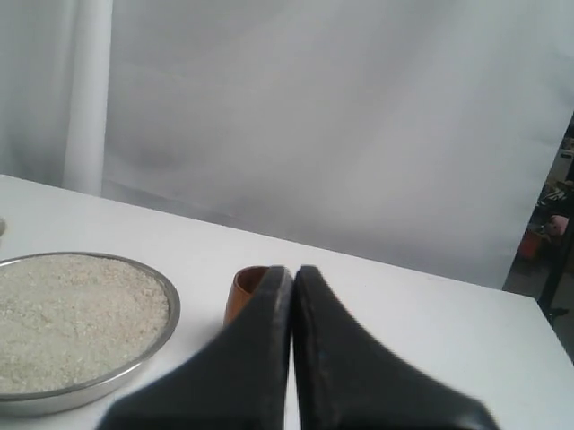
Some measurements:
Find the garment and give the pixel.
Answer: can't see any garment
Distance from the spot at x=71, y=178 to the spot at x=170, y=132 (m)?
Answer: 0.207 meters
